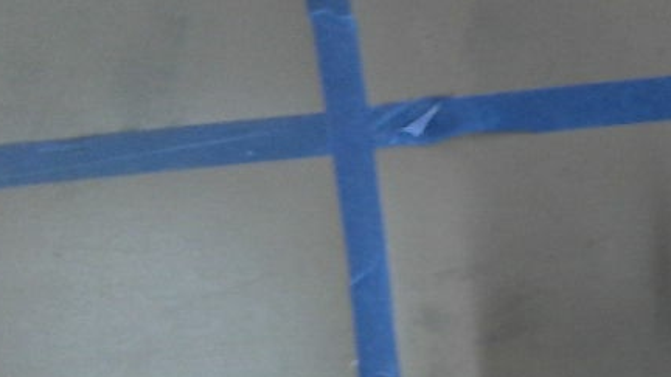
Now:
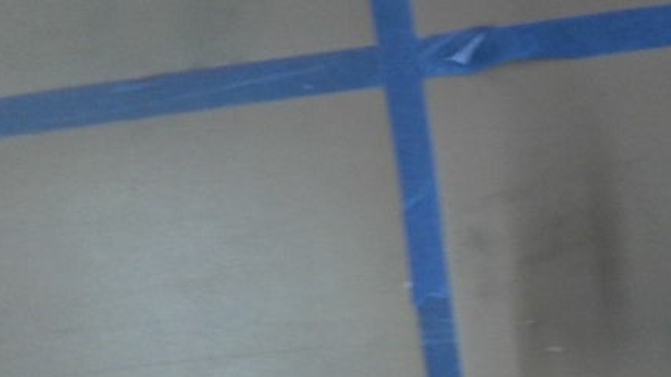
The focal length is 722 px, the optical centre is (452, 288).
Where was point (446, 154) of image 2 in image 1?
[398, 228]
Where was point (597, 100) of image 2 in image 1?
[559, 176]
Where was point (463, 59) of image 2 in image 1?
[418, 130]
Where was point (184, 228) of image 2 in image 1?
[113, 298]
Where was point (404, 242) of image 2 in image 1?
[351, 319]
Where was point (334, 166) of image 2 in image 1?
[277, 237]
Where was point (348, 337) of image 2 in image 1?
out of view
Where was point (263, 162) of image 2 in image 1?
[200, 230]
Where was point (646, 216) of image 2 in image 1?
[609, 298]
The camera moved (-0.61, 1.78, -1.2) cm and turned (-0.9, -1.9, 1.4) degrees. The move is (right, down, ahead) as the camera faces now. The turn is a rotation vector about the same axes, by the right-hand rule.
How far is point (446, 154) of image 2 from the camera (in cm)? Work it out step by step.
Match in image 1: (398, 228)
Lens distortion: small
Corrected for the turn = (398, 228) rotated by (0.9, 1.9, -1.4) degrees = (420, 218)
Disparity in y = 218 - 154 = 64 px
Pixels from centre = 218 - 288 = -70 px
Depth = (focal length * move down - pixels from centre * move ahead) / disparity = (722 * 1.78 - (-70) * (-1.2)) / 64 = (1285.16 - 84) / 64 = 1201.16 / 64 = 18.8 cm
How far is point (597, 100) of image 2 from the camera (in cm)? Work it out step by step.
Match in image 1: (559, 176)
Lens distortion: small
Corrected for the turn = (559, 176) rotated by (0.9, 1.9, -1.4) degrees = (581, 161)
Disparity in y = 161 - 100 = 61 px
Pixels from centre = 161 - 288 = -127 px
Depth = (focal length * move down - pixels from centre * move ahead) / disparity = (722 * 1.78 - (-127) * (-1.2)) / 61 = (1285.16 - 152.4) / 61 = 1132.76 / 61 = 18.6 cm
